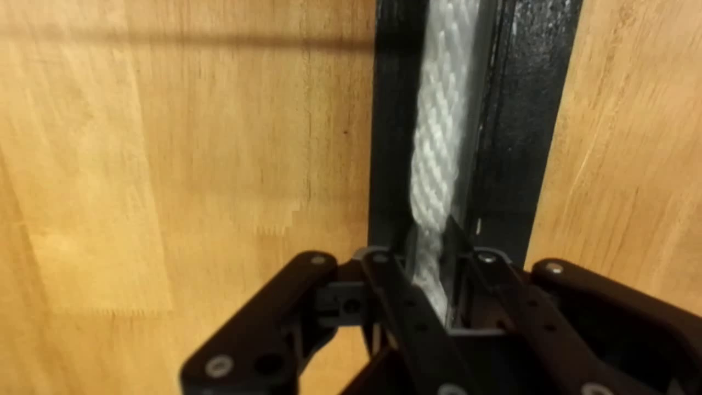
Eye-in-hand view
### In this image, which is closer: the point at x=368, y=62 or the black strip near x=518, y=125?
the black strip near x=518, y=125

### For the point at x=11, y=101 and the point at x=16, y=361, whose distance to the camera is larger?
the point at x=16, y=361

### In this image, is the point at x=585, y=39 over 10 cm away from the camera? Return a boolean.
true

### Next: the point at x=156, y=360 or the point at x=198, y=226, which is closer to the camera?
the point at x=198, y=226

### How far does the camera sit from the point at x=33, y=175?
~22.0 cm

